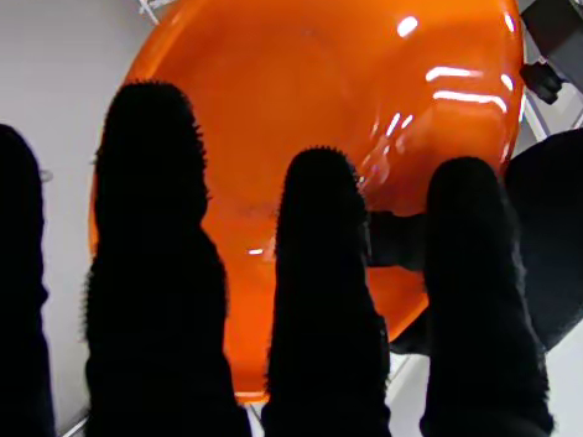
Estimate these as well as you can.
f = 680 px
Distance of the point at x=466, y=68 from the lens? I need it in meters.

about 0.252 m

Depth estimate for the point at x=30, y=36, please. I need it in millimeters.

about 444 mm

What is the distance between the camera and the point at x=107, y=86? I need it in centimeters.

about 47.2 cm

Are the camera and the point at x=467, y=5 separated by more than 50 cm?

no

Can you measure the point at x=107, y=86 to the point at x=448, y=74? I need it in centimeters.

about 29.2 cm

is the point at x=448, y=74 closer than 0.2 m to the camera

no

